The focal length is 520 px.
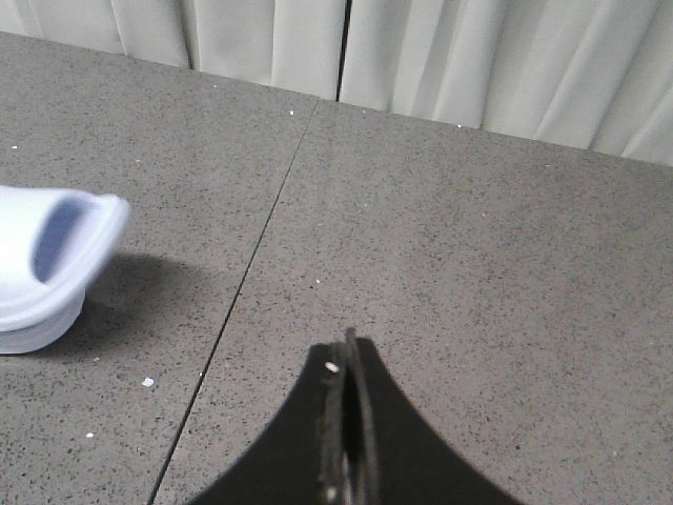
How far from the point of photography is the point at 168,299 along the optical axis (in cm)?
43.4

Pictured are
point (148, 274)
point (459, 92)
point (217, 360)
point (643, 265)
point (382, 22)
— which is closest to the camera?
point (217, 360)

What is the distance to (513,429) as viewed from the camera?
388mm

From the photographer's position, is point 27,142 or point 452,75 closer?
point 27,142

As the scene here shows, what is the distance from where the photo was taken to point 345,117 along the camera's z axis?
66.1cm

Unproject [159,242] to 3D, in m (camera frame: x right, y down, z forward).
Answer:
(-0.160, 0.002, 0.477)

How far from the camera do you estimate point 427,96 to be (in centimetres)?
66.3

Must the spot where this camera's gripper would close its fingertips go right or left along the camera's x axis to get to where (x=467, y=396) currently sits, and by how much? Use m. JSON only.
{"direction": "right", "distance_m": 0.101}

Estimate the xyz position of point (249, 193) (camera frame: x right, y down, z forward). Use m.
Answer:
(-0.087, -0.050, 0.539)

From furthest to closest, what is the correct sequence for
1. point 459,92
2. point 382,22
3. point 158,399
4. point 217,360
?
point 459,92 > point 382,22 > point 217,360 > point 158,399

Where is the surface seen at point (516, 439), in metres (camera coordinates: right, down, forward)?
(0.135, 0.146, 0.384)

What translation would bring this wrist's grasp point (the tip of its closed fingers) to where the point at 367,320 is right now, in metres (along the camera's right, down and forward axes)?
(0.026, 0.036, 0.326)

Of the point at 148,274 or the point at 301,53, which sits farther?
the point at 301,53

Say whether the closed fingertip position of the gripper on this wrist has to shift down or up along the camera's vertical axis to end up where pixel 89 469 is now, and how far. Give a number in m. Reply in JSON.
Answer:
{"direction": "down", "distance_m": 0.116}

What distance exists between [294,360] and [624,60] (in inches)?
19.39

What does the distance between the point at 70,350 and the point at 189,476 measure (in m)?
0.136

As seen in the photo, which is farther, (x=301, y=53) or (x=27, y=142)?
(x=301, y=53)

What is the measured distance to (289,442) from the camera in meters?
0.075

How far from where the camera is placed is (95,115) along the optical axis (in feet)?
1.977

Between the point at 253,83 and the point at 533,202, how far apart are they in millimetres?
386

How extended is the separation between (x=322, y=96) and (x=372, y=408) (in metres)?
0.639

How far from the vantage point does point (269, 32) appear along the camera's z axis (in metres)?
0.649

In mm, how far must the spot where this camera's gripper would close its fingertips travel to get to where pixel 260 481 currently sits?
52

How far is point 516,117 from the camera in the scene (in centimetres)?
66.1

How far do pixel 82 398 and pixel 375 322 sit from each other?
9.03 inches

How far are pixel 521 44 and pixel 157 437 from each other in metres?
0.553

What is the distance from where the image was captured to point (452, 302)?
46.7 centimetres
